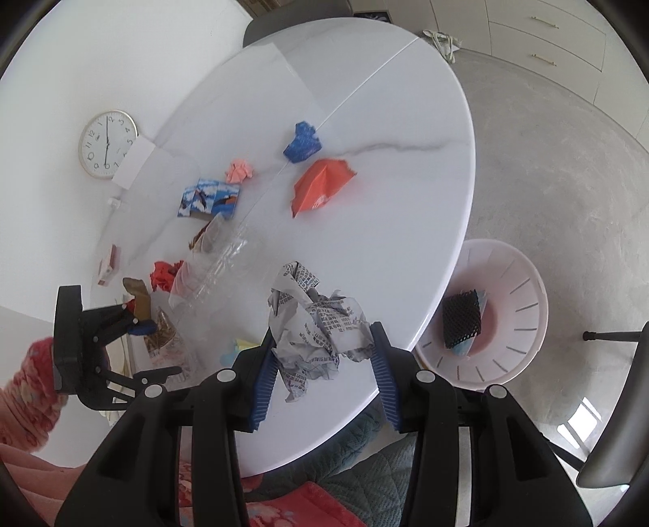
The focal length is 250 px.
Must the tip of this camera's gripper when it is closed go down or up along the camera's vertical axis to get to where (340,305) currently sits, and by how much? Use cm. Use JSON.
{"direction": "up", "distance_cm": 2.0}

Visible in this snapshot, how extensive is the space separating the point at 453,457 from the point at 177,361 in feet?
1.026

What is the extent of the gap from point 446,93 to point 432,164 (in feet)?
0.397

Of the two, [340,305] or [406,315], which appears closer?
[340,305]

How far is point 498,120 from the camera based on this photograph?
85.9 centimetres

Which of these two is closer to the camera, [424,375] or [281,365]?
[424,375]

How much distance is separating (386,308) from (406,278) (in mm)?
28

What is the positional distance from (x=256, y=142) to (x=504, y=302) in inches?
22.85

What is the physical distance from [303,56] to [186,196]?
38.0 centimetres

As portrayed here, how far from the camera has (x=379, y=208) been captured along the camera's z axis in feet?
0.714

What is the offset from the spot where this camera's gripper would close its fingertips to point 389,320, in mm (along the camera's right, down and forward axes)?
(50, 5, 59)

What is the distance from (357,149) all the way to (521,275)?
357 millimetres

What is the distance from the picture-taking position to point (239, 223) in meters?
0.295

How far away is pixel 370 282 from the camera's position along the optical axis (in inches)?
8.00

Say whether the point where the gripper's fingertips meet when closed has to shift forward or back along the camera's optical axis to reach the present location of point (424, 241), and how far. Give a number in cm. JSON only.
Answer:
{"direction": "forward", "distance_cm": 6.3}

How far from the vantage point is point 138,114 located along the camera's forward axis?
559mm

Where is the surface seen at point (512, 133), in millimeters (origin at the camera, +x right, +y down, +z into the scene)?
(909, -644, 816)

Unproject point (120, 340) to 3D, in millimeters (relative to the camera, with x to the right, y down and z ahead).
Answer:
(-429, 154, 379)

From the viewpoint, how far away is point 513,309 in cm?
40.3

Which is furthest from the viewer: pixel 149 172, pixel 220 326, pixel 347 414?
pixel 149 172

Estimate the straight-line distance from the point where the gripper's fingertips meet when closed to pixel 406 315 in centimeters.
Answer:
8.3

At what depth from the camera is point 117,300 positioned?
0.427 metres

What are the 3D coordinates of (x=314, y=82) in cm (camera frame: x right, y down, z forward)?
(-1.6, -30.2, 32.6)

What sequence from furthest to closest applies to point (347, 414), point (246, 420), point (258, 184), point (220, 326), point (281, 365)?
point (258, 184), point (220, 326), point (347, 414), point (281, 365), point (246, 420)

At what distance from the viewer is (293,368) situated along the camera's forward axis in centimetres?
9.9

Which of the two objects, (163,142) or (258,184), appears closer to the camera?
(258,184)

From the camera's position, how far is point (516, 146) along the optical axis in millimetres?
796
